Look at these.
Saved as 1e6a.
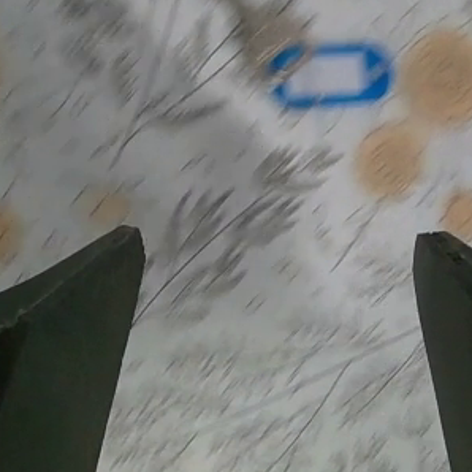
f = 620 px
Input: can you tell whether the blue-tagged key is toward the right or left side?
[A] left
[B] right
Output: [B]
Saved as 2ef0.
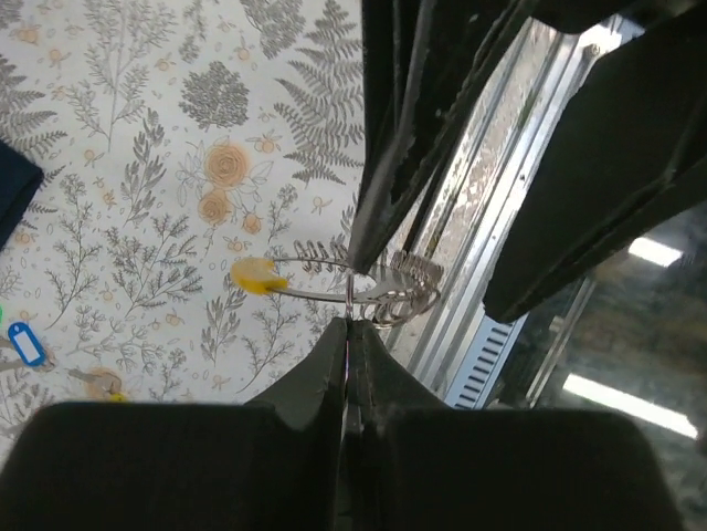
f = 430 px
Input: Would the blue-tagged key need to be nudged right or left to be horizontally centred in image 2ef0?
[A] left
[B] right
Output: [B]
